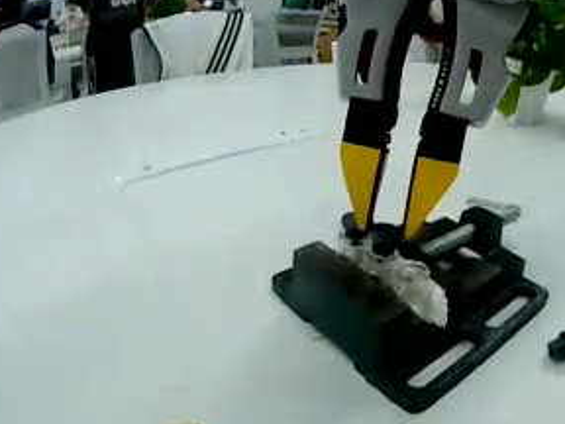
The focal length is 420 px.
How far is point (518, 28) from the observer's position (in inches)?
5.90

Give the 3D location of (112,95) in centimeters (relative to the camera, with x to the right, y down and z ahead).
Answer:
(-42.9, -27.9, 92.4)

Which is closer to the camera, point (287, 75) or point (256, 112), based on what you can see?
point (256, 112)

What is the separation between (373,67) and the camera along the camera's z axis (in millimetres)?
182

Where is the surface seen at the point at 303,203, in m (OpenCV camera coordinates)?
(0.019, -0.008, 0.393)

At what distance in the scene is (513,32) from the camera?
15.1 cm

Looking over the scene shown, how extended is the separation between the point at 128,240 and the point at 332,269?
203mm

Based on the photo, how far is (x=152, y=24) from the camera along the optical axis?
0.988 metres

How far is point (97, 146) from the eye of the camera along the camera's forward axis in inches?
22.89

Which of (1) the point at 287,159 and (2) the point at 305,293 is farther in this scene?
(1) the point at 287,159

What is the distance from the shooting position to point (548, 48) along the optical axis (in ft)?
1.997

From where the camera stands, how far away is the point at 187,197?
1.356ft

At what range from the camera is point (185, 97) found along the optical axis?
2.732 ft

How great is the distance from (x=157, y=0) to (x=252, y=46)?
2.106 m

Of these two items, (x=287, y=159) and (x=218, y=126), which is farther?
(x=218, y=126)

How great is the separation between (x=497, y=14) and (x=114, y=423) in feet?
0.882

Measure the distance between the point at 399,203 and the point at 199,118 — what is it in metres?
0.406
